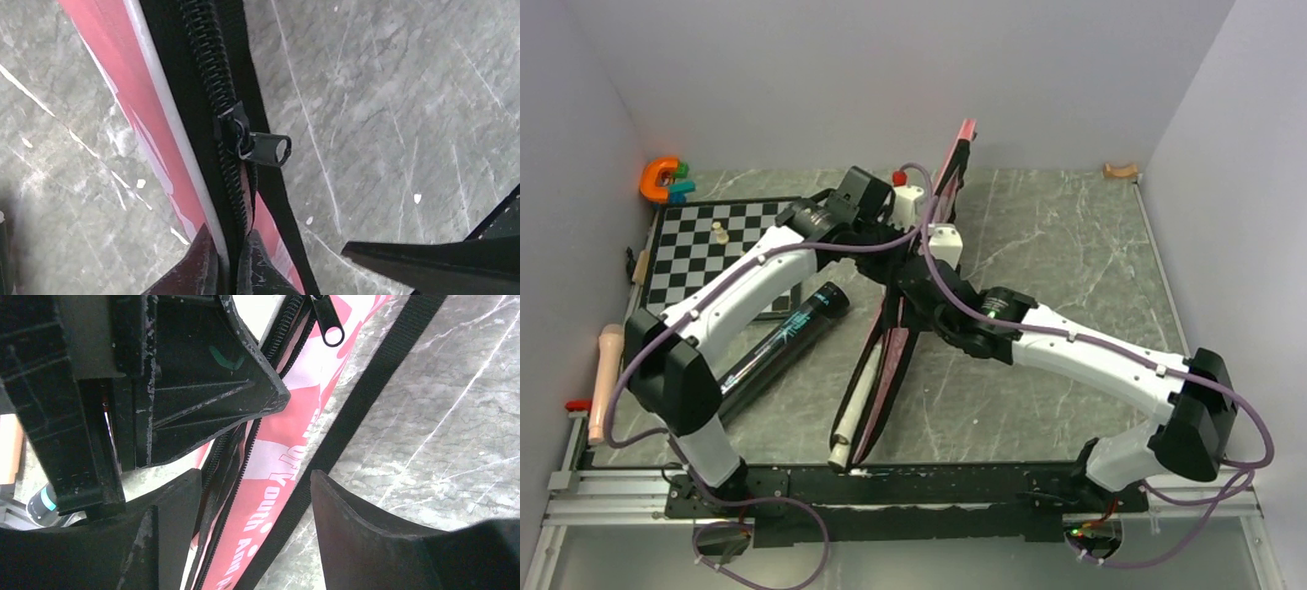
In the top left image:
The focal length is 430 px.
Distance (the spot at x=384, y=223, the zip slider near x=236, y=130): 31.5 centimeters
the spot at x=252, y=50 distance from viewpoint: 33.2 centimeters
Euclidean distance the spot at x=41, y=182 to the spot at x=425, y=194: 32.2 centimeters
